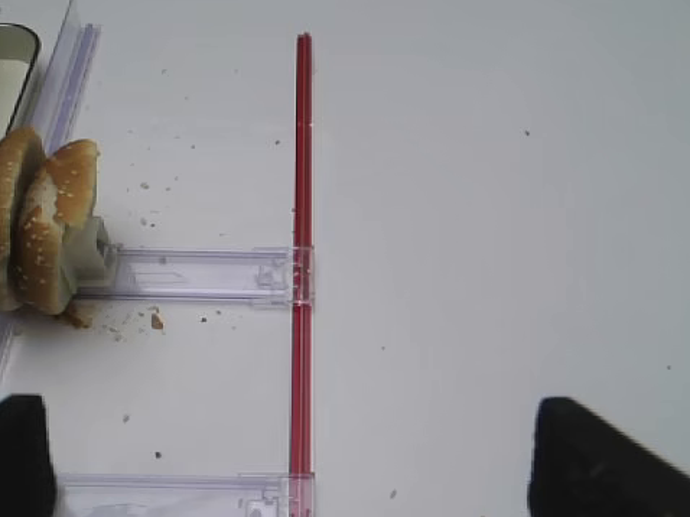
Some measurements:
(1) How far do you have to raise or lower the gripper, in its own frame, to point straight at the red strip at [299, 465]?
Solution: 0.148 m down
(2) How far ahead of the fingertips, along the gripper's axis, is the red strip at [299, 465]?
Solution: ~0.183 m
